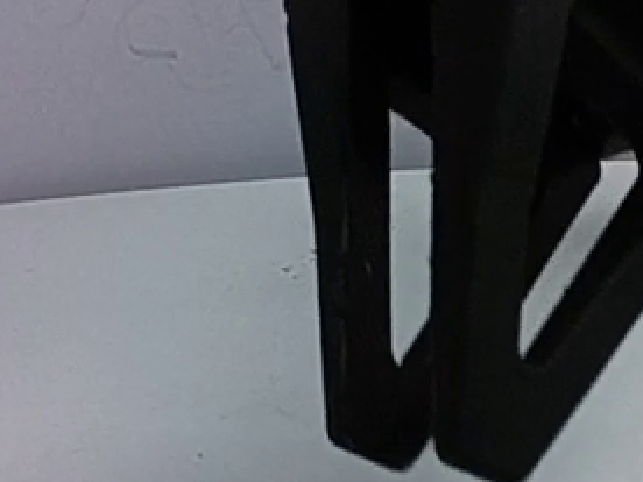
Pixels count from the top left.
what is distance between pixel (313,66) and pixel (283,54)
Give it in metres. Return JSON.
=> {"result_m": 0.551}
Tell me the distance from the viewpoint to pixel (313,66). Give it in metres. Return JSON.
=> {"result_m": 0.133}
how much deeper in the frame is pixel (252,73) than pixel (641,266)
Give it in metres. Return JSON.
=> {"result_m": 0.572}
